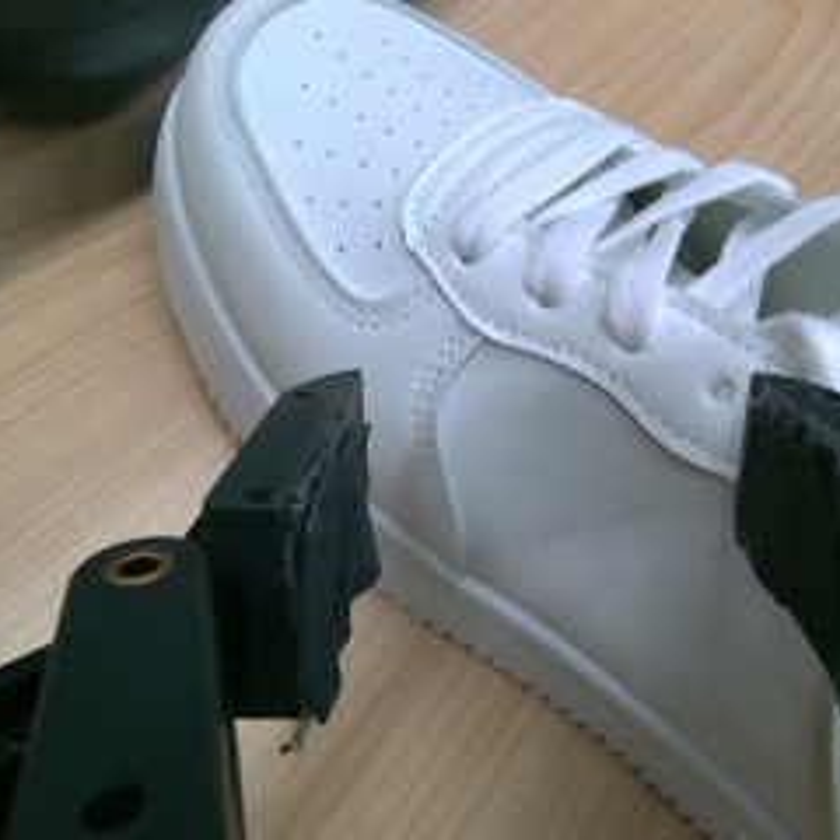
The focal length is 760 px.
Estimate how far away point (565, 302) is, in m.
0.126
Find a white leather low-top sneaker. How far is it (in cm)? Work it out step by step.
Position in the image: (432, 232)
Edge pixels: (573, 711), (766, 173)
Apparent size = √((766 − 573)² + (711 − 173)²) = 572 px
Real size ≈ 11.0 cm
Depth = focal length × real size / apparent size = 760 × 11.0 / 572 = 14.6 cm
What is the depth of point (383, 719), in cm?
15.9
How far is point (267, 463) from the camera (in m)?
0.080
